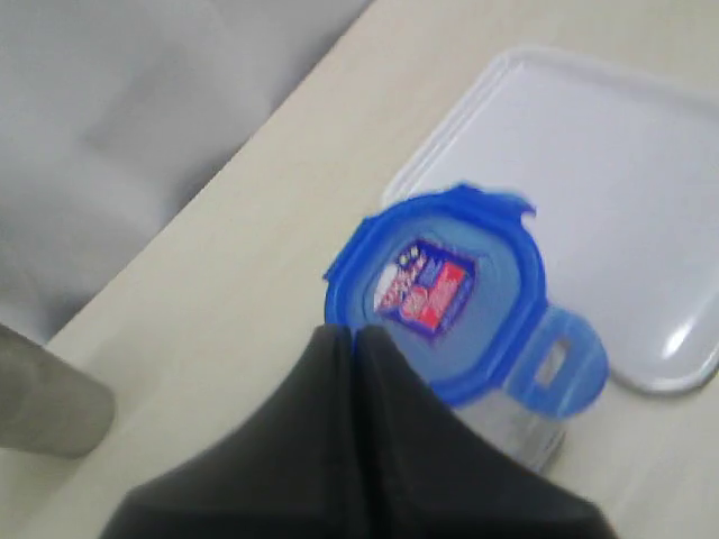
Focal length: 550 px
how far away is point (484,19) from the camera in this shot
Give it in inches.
roughly 21.2 inches

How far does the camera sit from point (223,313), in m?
roughly 0.497 metres

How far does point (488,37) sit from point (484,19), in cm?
roughly 2.7 centimetres

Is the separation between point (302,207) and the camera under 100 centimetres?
yes

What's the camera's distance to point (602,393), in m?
roughly 0.329 metres

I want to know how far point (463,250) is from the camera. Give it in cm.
roughly 21.9 centimetres

